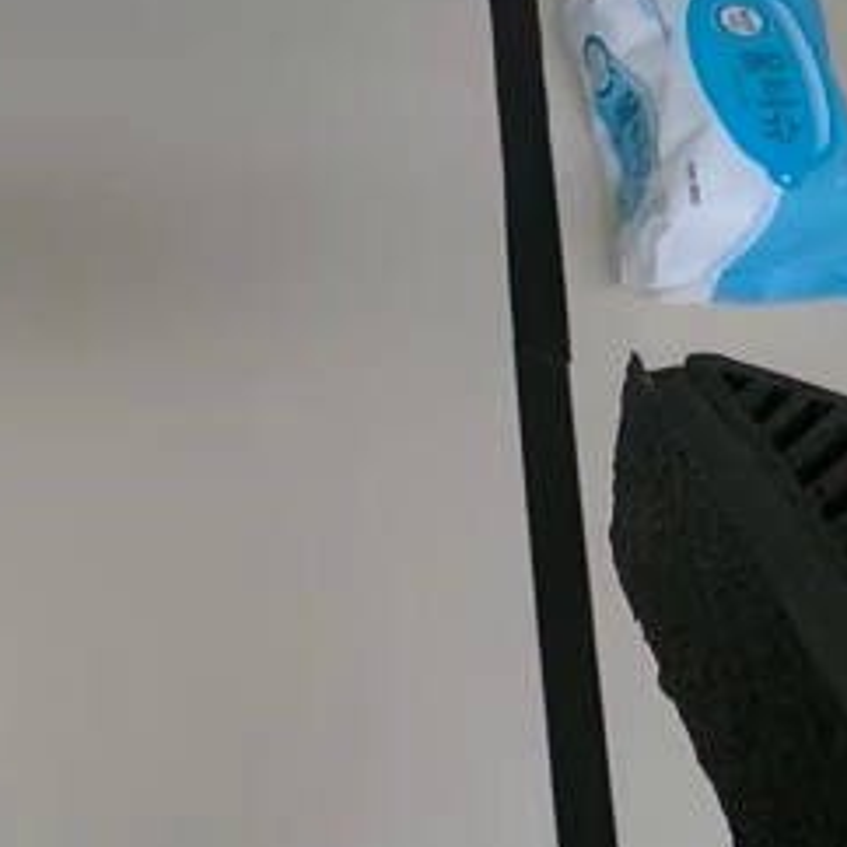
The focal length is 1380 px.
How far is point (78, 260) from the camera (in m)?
0.483
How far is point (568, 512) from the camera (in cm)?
44.7
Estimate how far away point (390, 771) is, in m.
0.412
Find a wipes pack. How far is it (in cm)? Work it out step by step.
Pixel: (736, 162)
Endpoints: (605, 162), (844, 112)
Apparent size = √((844 - 605)² + (162 - 112)²) = 244 px
True size ≈ 8.0 cm
Depth = focal length · true size / apparent size = 1380 · 8.0 / 244 = 45.2 cm
